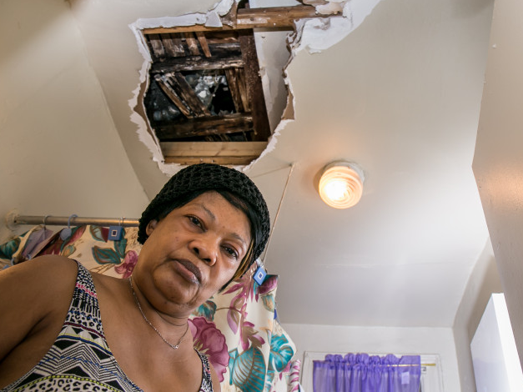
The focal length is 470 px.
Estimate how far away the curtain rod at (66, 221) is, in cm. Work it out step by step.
Endpoints: (11, 220), (139, 222)
True size ≈ 39.6 cm
Size in the image = sqrt((139 - 11)^2 + (222 - 220)^2) = 128 px
Distance = focal length * true size / size in the image = 470 * 39.6 / 128 = 145.4 cm
